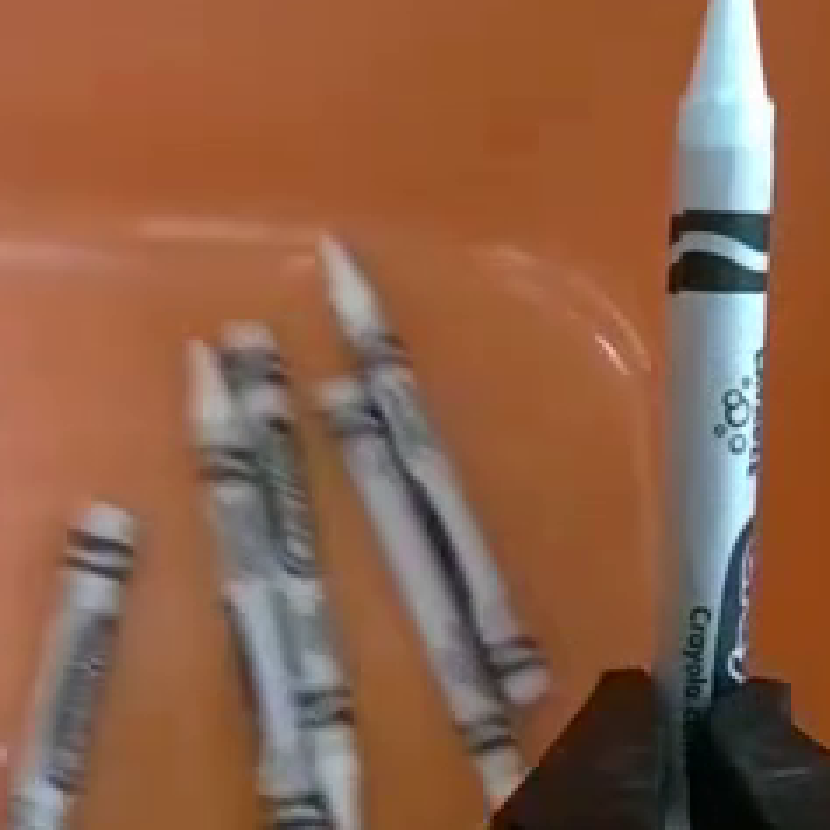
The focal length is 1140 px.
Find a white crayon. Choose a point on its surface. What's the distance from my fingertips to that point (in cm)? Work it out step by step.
Where the fingertips would meet: at (698, 745), depth ~ 10.9 cm
White crayon: at (506, 646), depth ~ 20.9 cm
Forward = object depth - fingertip depth = 20.9 - 10.9 = 10.0 cm
Right of the fingertips ~ -2.6 cm
Down from the fingertips ~ -0.1 cm
Distance = sqrt(forward**2 + right**2 + down**2) = sqrt(10.0**2 + (-2.6)**2 + (-0.1)**2) = 10.3 cm
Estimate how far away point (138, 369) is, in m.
0.200
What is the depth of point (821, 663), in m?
0.187
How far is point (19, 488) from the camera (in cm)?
19.1
